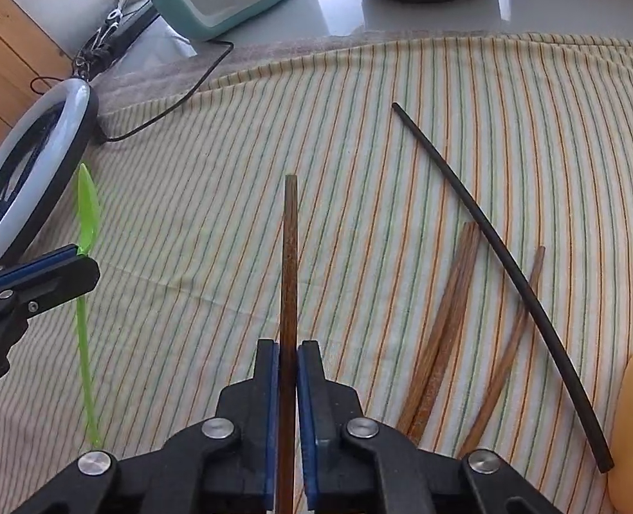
- What is the depth value of the spot at (109,486)?
- 2.2in
- Find the distance between the spot at (451,134) and the camera.
- 9.0in
- what is distance of the spot at (577,470) to the camera
- 5.3in
- Distance between the spot at (109,486) and the spot at (210,381) please
- 6.1in
- Is the spot at (203,170) more in the foreground than the spot at (318,327)?
- nope
- How far from the camera would you say the spot at (467,280) is?
- 7.4in
- Could you tell me how far apart the spot at (203,170) and the spot at (577,470) really are?
- 11.8in
